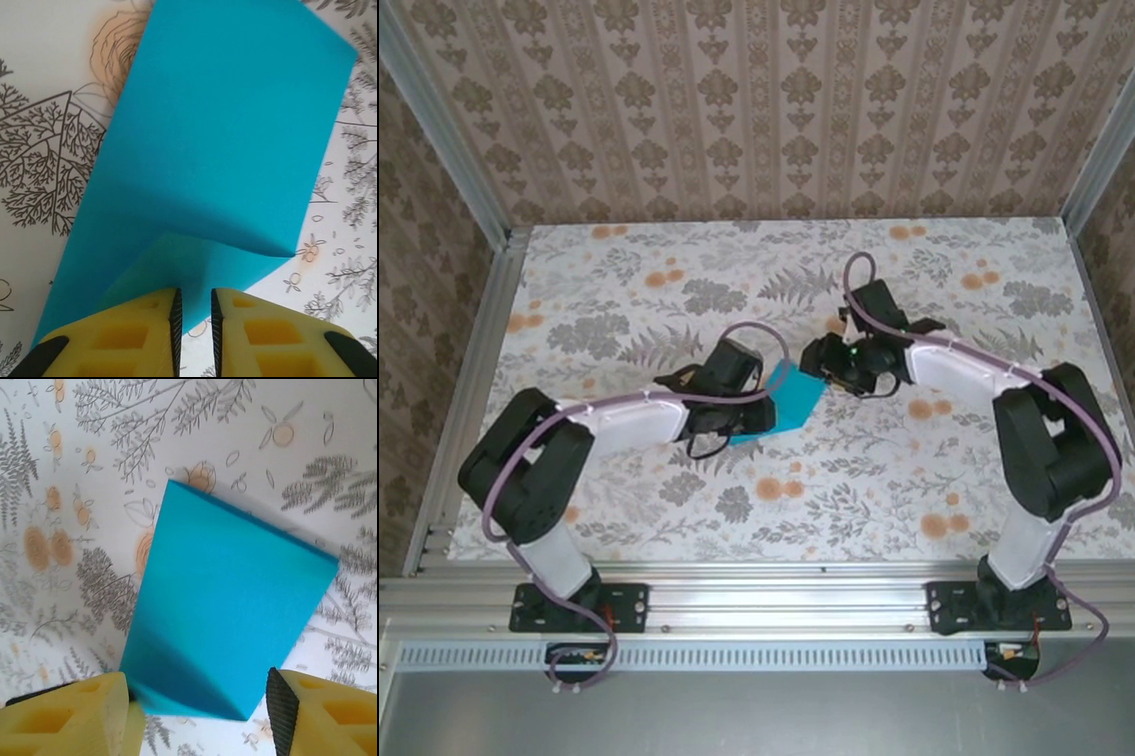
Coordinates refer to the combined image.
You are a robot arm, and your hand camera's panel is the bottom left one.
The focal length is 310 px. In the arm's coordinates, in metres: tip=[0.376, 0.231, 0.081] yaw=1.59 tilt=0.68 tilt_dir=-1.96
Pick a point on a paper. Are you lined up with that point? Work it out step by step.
Paper: at (225, 615)
Spot straight below the gripper: (279, 621)
Error right in the picture ≈ -0.030 m
Error up in the picture ≈ -0.002 m
Picture right, in the arm's axes = (cos(yaw), sin(yaw)) = (cos(1.59), sin(1.59)) = (-0.019, 1.000)
Picture up, in the arm's axes = (-sin(yaw), cos(yaw)) = (-1.000, -0.019)
Move = error right · picture right + error up · picture up = -0.030 · (-0.019, 1.000) + (-0.002) · (-1.000, -0.019) = (0.003, -0.030) m
Goal = tip + move = (0.376, 0.231) + (0.003, -0.030) = (0.379, 0.201) m
Distance to move = √(0.003² + (-0.030)²) = 0.030 m
Lined up (within 0.02 m)? 0.030 ≥ 0.02, so no
